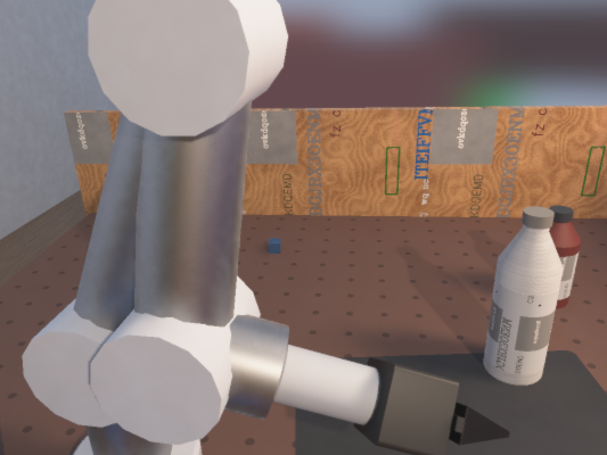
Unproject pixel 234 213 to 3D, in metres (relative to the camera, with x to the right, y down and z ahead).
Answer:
(-0.044, -0.009, 0.336)

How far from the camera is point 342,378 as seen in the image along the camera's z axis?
37.2 cm

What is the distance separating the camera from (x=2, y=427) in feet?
1.846

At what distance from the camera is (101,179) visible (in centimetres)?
109.1

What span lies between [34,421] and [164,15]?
1.606ft

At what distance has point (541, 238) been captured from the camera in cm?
54.2

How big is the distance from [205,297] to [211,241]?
38 millimetres

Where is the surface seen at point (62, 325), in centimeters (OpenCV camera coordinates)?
(-17.4, 7.1, 37.9)

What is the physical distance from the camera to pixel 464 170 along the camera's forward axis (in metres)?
1.006

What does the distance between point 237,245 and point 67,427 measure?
1.168 ft

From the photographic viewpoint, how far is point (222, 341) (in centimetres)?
34.7

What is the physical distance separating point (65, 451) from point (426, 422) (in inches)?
14.93

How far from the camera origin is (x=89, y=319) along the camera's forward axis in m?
0.384

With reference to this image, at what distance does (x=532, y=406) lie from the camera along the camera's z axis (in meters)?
0.566

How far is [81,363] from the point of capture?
15.01 inches

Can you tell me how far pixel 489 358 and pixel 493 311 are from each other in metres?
0.063

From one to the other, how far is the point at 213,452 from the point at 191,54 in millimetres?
402

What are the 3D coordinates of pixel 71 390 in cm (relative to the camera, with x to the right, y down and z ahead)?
(-17.5, 12.3, 39.5)
